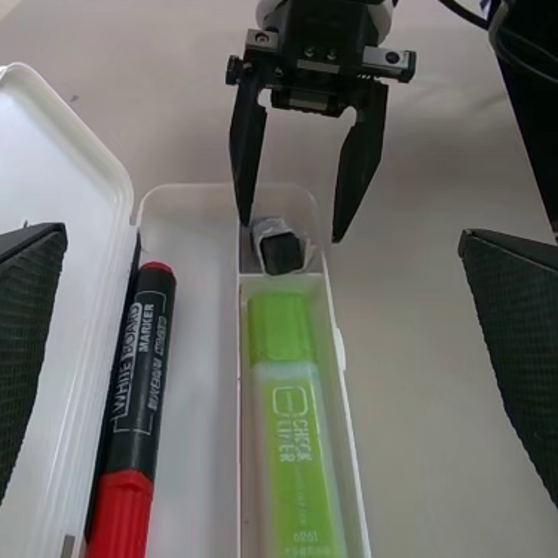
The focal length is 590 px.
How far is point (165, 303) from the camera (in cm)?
25.2
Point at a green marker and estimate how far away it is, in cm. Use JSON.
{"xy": [300, 506], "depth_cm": 19.4}
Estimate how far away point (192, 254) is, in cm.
28.6
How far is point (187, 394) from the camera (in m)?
0.236
